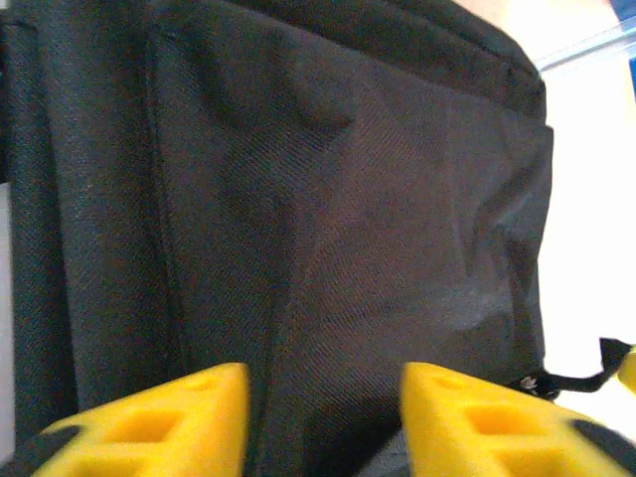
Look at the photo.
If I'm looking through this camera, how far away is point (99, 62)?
around 10.1 cm
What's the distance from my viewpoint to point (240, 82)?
around 11.1 cm
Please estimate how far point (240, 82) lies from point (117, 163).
around 4.0 cm
